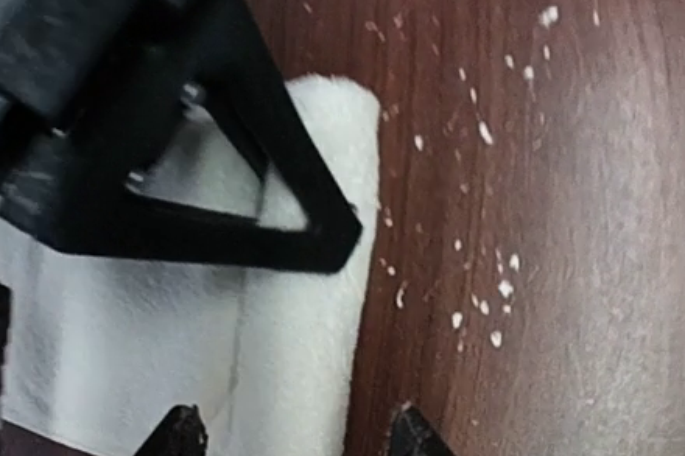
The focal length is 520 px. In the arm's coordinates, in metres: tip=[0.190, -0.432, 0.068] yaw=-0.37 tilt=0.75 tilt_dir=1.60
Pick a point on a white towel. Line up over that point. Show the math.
White towel: at (120, 341)
Spot straight below the gripper: (361, 384)
Offset right in the image ~ -0.086 m
Offset up in the image ~ 0.009 m
Image right, in the arm's axes = (cos(yaw), sin(yaw)) = (cos(-0.37), sin(-0.37)) = (0.932, -0.362)
Image up, in the arm's axes = (-sin(yaw), cos(yaw)) = (0.362, 0.932)
Move = offset right * image right + offset up * image up = -0.086 * (0.932, -0.362) + 0.009 * (0.362, 0.932) = (-0.077, 0.040) m
Goal = tip + move = (0.190, -0.432) + (-0.077, 0.040) = (0.113, -0.392) m
Distance to move = sqrt((-0.077)**2 + 0.040**2) = 0.087 m
Lined up already (within 0.02 m)? 0.087 >= 0.02, so no
